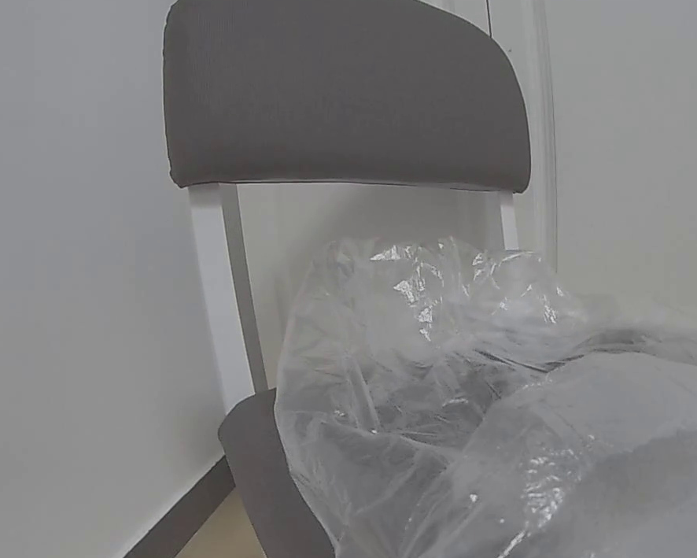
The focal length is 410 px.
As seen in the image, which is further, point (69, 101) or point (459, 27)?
point (69, 101)

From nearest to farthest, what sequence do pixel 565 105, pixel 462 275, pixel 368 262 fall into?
1. pixel 368 262
2. pixel 462 275
3. pixel 565 105

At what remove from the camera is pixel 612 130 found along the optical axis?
1.564 feet

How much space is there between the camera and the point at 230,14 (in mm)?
308

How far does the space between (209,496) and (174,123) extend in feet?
2.573

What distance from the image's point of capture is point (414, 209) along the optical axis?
57.2cm

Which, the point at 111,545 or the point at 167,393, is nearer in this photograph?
the point at 111,545

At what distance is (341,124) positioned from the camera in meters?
0.350

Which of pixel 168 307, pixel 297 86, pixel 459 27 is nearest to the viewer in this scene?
pixel 297 86

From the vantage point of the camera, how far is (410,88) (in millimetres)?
379

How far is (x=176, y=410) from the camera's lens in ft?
2.495

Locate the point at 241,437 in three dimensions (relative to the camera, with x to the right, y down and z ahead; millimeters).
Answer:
(-70, 98, 245)

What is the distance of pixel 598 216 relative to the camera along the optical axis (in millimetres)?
499

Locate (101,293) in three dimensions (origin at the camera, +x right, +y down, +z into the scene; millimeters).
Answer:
(-408, 10, 635)

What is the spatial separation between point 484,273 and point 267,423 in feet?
0.612

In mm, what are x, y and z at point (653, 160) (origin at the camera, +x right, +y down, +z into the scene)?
(400, -180, 464)

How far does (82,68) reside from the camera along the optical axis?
0.599 meters

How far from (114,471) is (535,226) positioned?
29.95 inches

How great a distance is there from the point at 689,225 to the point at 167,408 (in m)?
0.933

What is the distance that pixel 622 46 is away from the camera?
455 mm

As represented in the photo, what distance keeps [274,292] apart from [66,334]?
330 millimetres

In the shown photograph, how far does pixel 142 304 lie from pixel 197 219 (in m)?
0.487

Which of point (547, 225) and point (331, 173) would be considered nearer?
point (331, 173)
